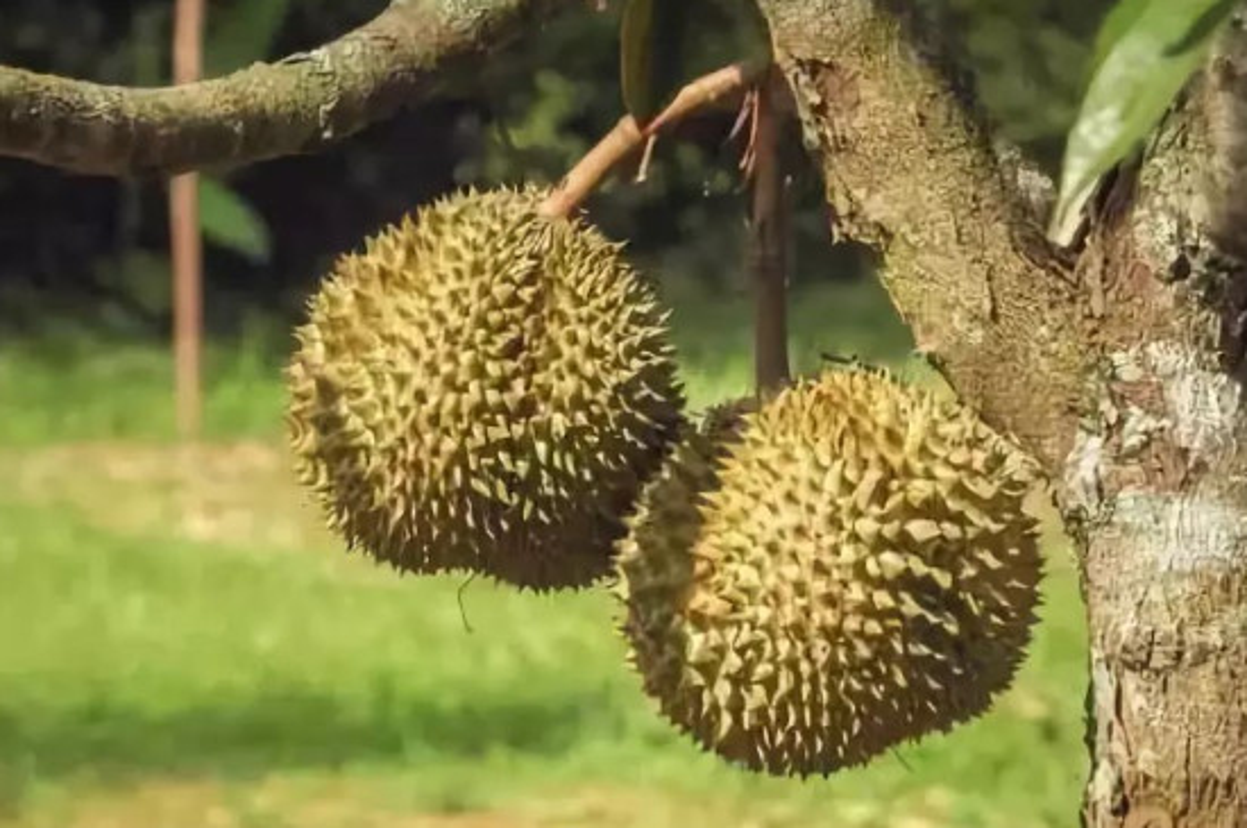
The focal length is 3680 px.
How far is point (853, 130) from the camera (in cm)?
161.4
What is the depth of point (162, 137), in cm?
159.3
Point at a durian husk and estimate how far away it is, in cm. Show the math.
Position in the image: (830, 575)
Edges: (640, 670), (1035, 470)
Apparent size = √((1035 − 640)² + (670 − 470)²) = 443 px
Physical size ≈ 21.4 cm
Depth = focal length × physical size ÷ apparent size = 3680 × 21.4 ÷ 443 = 177.8 cm
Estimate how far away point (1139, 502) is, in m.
1.56
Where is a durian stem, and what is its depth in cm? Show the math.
Position in the image: (769, 241)
Edges: (767, 75), (769, 393)
Apparent size = √((769 − 767)² + (393 − 75)²) = 318 px
Physical size ≈ 15.3 cm
Depth = focal length × physical size ÷ apparent size = 3680 × 15.3 ÷ 318 = 177.1 cm
